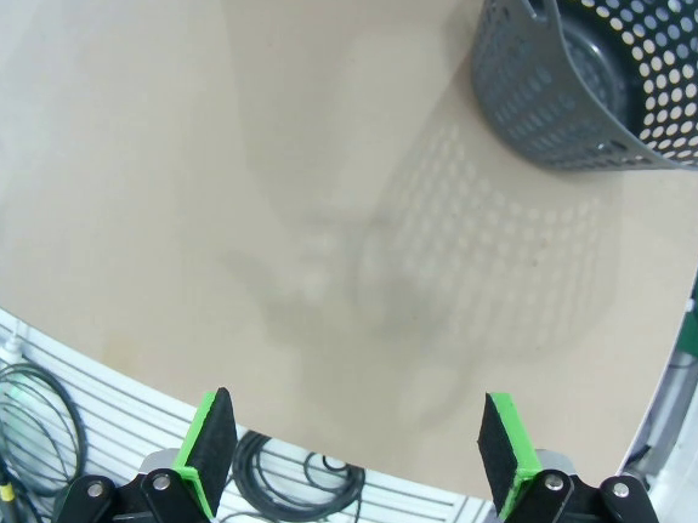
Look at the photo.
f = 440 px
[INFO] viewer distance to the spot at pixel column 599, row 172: 16 inches.
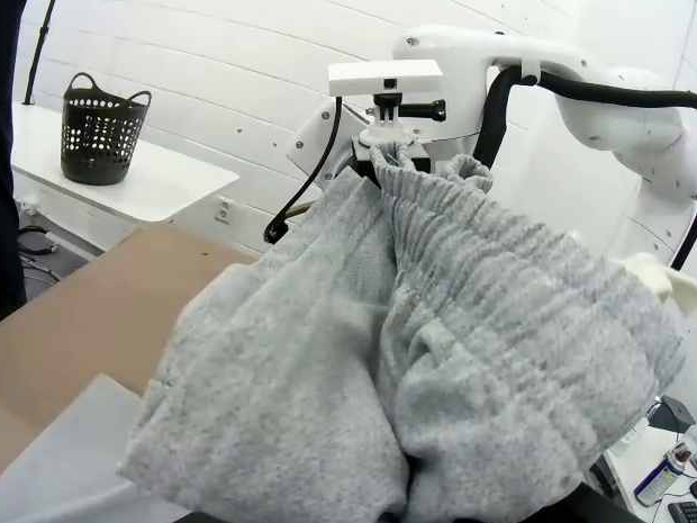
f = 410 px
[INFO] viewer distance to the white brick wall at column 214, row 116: 62 inches.
